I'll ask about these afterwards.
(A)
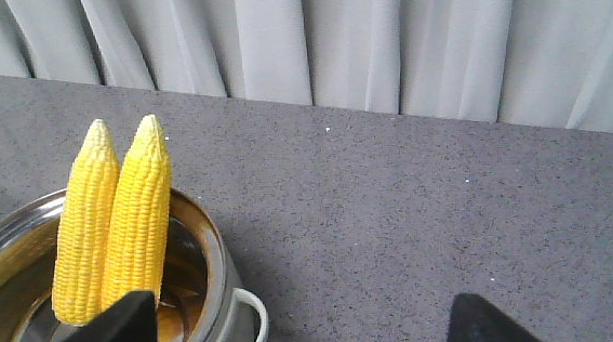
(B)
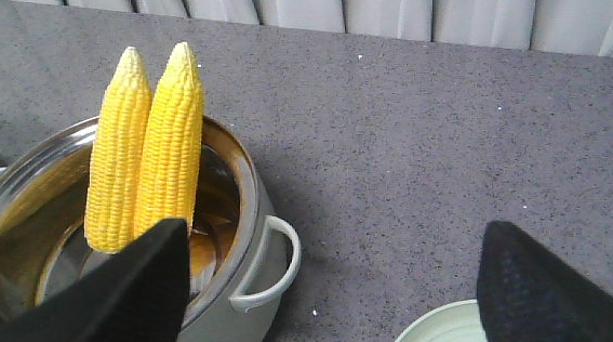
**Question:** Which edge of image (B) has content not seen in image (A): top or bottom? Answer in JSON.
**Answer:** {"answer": "bottom"}

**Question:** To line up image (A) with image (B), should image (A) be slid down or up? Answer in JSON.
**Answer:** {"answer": "up"}

